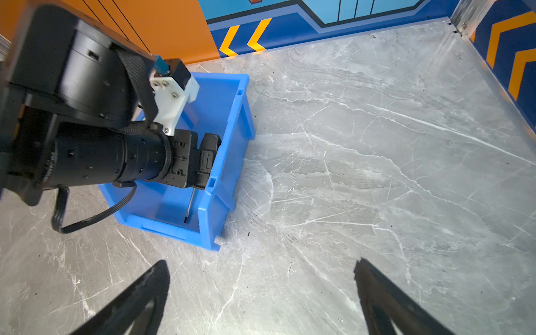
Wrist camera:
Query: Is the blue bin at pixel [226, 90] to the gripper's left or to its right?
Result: Left
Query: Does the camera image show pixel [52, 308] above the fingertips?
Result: No
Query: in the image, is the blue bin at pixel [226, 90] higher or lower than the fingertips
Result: Higher
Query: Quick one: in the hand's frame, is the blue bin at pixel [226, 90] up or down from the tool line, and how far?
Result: Up: 47 millimetres
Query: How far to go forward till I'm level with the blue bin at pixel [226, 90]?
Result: ~265 millimetres
